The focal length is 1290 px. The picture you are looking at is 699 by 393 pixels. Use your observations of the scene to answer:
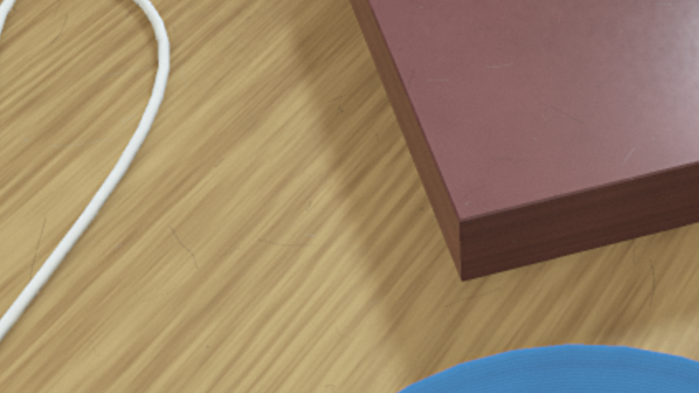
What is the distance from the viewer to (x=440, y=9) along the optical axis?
537 mm

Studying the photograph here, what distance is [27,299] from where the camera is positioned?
1.602 feet

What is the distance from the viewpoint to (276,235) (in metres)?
0.505

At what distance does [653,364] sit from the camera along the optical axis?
1.376 ft

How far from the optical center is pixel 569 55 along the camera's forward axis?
0.510 m

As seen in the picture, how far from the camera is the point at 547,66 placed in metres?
0.507

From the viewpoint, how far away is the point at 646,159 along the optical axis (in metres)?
0.467

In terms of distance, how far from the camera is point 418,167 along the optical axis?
1.689 ft

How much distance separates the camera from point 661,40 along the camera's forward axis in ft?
1.679
